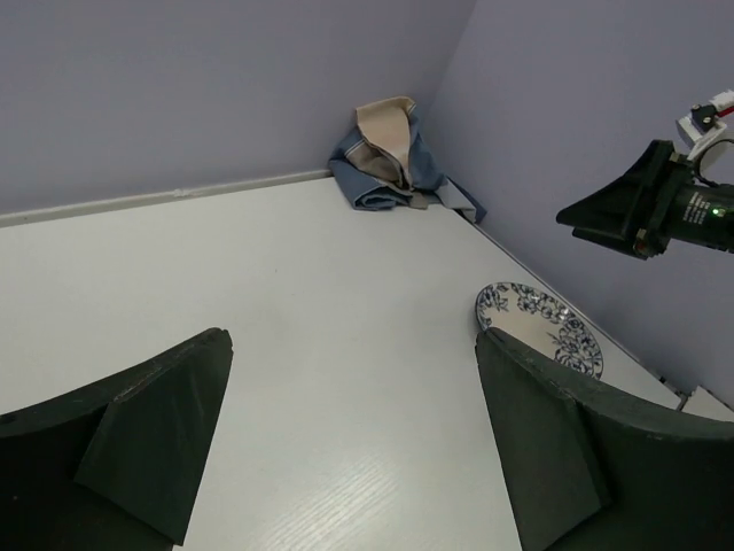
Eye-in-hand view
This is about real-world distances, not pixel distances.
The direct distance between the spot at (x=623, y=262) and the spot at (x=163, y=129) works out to 78cm.
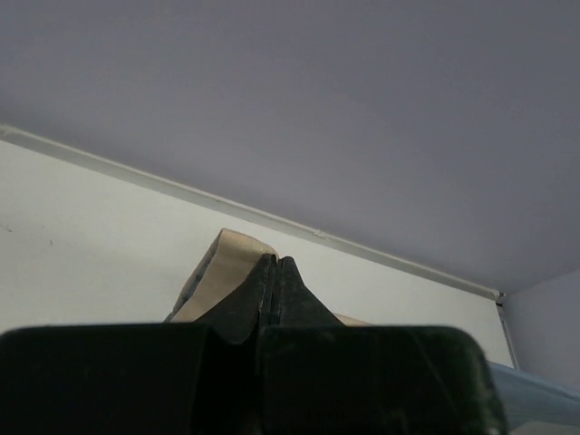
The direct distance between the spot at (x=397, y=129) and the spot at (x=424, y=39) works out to 13cm.
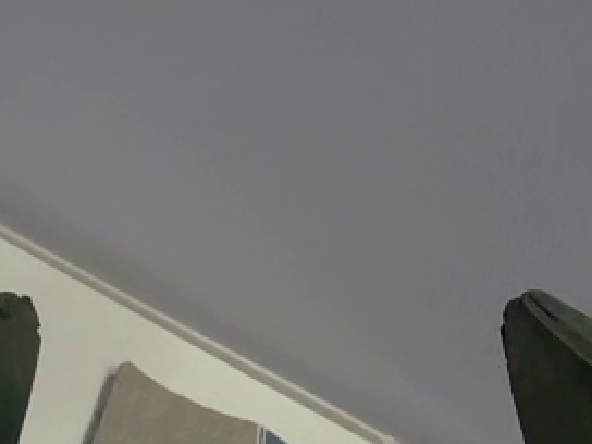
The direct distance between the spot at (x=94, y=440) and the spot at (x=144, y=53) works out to 34cm.
